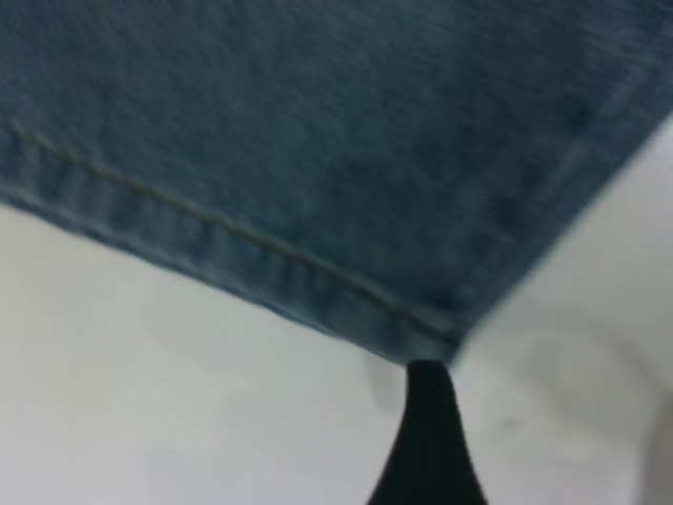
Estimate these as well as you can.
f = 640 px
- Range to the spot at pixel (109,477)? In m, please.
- It's 0.198 meters away.
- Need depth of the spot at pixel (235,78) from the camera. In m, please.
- 0.149 meters from the camera.
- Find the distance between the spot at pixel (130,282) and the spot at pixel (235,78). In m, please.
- About 0.060 meters, straight-line.
